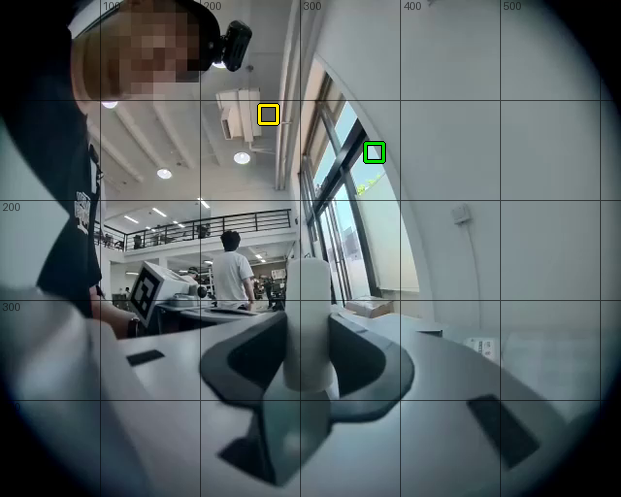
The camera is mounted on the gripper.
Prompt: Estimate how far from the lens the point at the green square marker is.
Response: 1.49 m

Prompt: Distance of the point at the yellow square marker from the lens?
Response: 2.89 m

